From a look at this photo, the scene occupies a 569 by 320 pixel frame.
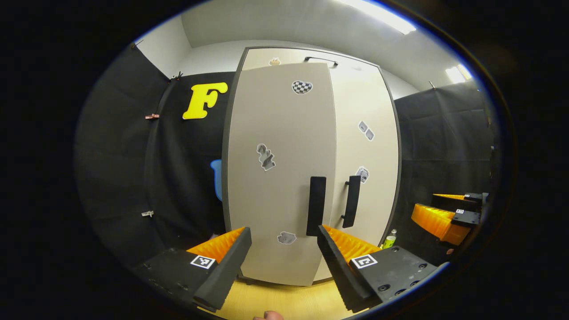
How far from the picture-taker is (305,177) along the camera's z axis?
0.280 m

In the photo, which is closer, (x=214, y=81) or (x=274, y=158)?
(x=274, y=158)

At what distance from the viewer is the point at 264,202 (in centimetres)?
30.7

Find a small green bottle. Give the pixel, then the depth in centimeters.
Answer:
(389, 239), 50.4 centimeters

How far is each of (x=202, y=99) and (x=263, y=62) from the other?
2.243 ft

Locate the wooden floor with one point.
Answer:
[275,302]

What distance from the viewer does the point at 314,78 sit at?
0.895 feet

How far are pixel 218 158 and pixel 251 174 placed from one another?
2.078ft

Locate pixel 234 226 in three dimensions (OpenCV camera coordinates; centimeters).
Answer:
(-13.4, 19.7, 33.2)

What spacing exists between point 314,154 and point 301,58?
398mm

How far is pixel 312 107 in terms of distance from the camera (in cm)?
27.6

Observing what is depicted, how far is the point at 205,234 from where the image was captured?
79.7 cm

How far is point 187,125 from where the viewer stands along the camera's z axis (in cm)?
77.1

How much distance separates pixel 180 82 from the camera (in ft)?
2.398

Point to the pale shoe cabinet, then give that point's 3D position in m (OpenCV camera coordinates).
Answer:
(284, 133), at (0.002, -0.067, 0.294)

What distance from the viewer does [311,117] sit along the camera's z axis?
277 mm

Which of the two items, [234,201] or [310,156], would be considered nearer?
[310,156]

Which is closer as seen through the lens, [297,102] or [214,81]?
[297,102]

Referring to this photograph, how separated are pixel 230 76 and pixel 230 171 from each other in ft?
3.210

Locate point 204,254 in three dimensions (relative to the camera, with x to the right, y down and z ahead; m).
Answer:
(-0.061, 0.081, 0.073)

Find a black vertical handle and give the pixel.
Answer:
(316, 206)
